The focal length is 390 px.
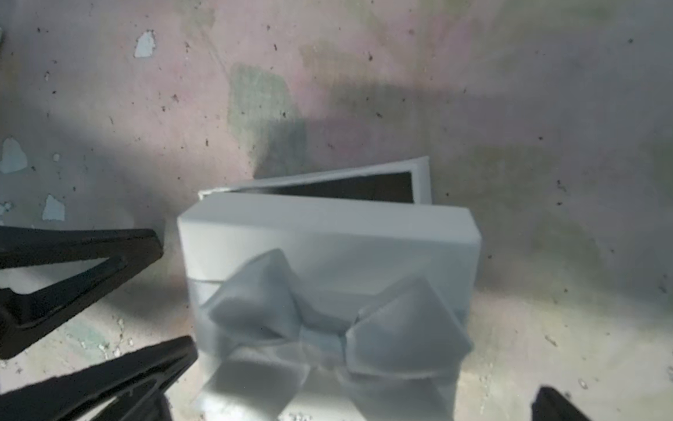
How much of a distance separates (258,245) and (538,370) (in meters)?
0.106

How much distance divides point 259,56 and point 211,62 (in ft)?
0.073

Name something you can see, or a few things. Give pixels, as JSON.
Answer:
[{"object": "bow", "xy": [324, 334]}, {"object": "lid", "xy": [324, 231]}]

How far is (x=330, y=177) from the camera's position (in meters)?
0.149

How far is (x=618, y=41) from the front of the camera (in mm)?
114

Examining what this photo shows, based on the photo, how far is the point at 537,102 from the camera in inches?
4.86

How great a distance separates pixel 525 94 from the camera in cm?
12.4

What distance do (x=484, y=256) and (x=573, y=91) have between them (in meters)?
0.058

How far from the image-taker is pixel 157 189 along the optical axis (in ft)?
0.583

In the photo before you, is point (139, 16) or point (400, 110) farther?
point (139, 16)

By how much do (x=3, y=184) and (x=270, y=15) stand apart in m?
0.172

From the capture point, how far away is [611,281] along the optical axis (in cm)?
12.6

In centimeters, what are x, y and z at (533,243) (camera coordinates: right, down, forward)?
(6.6, 1.0, 13.1)

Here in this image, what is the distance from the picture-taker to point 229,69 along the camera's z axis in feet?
0.513

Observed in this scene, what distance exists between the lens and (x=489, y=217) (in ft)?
0.441

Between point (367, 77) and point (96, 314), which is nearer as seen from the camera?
point (367, 77)

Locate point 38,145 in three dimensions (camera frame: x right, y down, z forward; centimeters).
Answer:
(-14.9, -3.1, 19.7)

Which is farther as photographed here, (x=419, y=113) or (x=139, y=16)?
(x=139, y=16)
